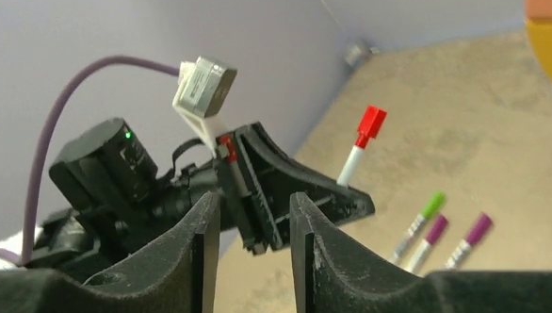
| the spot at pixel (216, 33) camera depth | 81.5 centimeters |
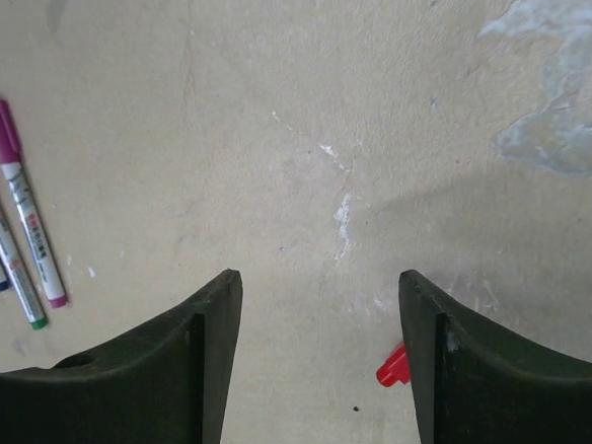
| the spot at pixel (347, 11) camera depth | 15.9 centimeters |
